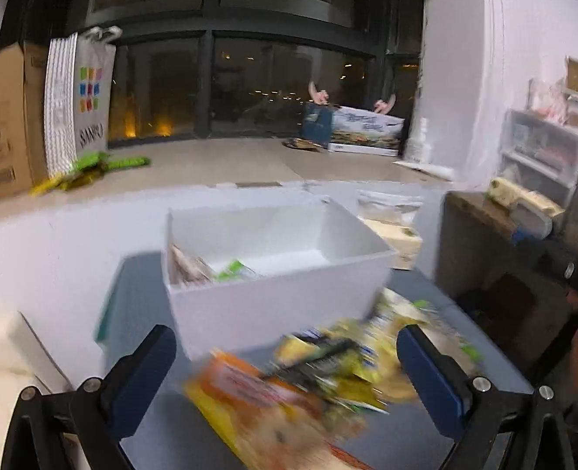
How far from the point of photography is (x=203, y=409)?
0.209 metres

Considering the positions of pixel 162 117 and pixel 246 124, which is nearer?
pixel 162 117

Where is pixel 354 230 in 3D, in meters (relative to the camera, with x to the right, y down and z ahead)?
(0.104, -0.008, 0.420)

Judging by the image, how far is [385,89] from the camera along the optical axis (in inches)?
39.05

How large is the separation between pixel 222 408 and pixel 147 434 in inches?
3.89

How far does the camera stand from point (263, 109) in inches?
37.54

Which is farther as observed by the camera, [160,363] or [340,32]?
[340,32]

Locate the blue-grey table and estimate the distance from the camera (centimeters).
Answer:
(445, 449), 19.1 centimeters

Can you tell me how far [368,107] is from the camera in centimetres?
106.2

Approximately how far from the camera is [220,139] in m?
0.895

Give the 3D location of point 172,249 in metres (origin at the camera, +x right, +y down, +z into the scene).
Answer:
(-0.170, 0.020, 0.366)

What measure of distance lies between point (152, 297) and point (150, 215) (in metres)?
0.159

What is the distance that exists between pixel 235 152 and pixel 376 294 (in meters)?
0.555

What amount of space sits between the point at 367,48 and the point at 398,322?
1.114m

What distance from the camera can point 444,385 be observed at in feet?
0.211

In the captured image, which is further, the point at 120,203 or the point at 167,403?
the point at 120,203

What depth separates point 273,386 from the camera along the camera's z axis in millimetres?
239

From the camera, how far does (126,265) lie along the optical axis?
1.444 ft
